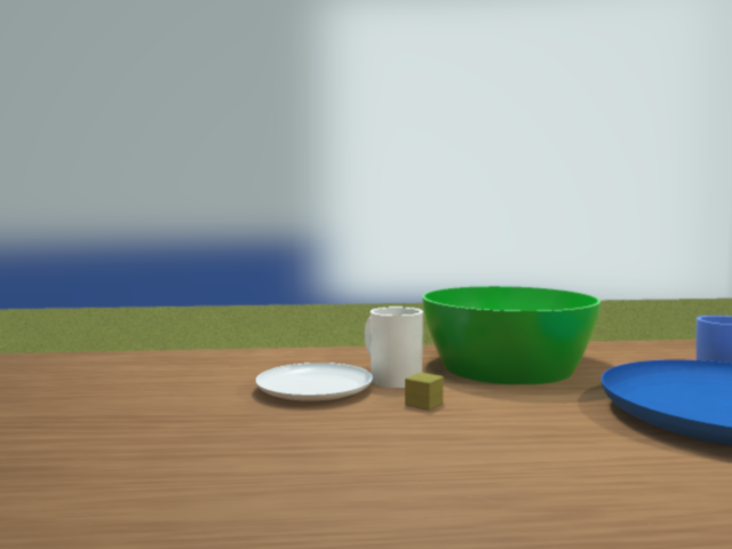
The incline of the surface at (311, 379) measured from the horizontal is 1°.
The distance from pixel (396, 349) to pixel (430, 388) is 10 cm.
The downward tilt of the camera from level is 6°.
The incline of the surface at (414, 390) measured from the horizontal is 90°.
